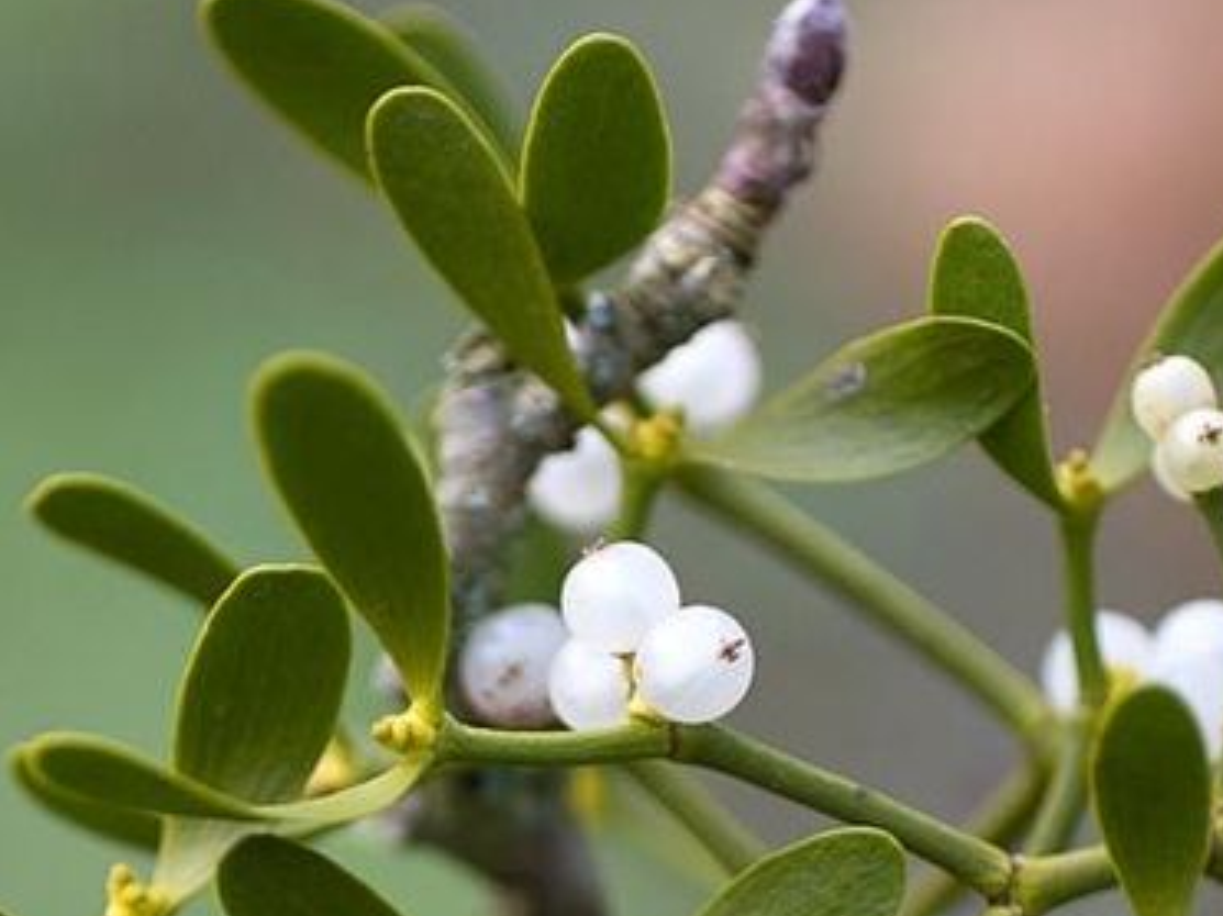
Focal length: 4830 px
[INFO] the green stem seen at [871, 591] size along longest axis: 5.5 cm
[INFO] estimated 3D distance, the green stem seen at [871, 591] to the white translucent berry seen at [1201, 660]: 5.7 cm
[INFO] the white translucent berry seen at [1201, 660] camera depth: 55.2 cm
